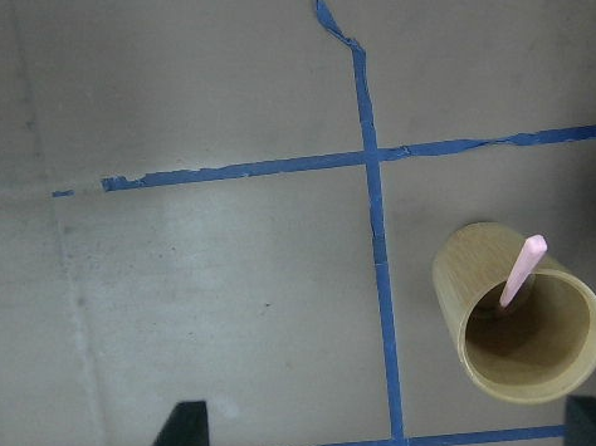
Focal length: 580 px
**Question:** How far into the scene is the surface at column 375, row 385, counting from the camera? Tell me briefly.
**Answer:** Estimated at 18.6 in.

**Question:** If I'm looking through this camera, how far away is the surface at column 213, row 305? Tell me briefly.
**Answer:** Roughly 18.6 in.

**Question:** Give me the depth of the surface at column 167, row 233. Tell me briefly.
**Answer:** Somewhere near 18.3 in.

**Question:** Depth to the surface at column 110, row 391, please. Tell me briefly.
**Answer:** The camera is 19.7 in from the surface at column 110, row 391.

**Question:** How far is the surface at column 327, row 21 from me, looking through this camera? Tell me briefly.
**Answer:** 16.4 in or so.

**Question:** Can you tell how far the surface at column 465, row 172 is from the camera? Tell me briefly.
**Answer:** 16.9 in from the camera.

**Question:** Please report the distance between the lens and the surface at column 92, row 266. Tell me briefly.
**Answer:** 18.8 in or so.

